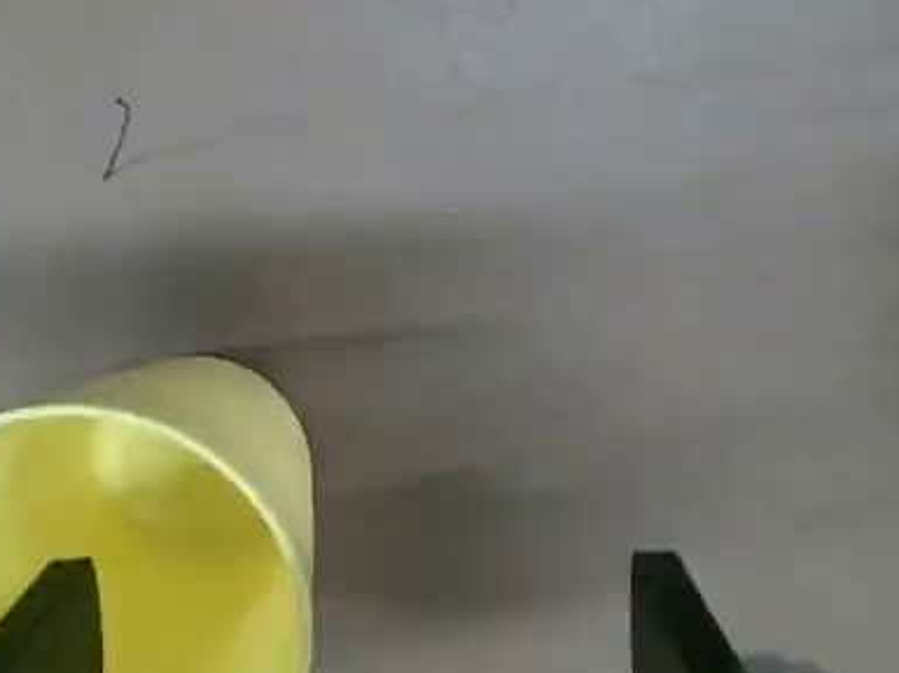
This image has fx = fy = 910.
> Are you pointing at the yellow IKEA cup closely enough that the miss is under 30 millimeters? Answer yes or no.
No
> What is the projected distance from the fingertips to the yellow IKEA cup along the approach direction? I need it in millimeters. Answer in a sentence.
The axial distance from the jaws to the yellow IKEA cup is 68 millimeters.
